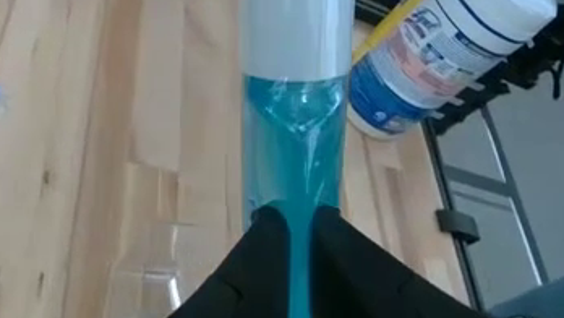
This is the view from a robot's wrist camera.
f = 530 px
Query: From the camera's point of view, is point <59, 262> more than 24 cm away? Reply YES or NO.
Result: YES.
